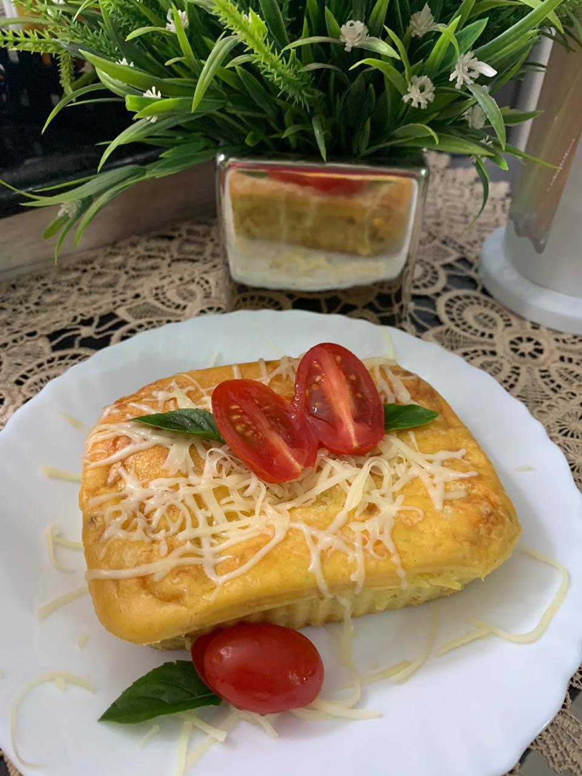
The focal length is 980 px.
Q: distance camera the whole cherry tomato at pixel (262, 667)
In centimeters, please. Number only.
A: 31
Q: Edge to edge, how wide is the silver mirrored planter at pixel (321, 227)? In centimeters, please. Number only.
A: 9
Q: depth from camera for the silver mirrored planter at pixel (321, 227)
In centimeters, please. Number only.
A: 43
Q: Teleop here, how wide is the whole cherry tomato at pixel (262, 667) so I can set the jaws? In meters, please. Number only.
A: 0.03
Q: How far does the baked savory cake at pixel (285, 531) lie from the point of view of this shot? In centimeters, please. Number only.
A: 33
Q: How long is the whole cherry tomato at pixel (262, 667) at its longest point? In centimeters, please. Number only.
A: 4
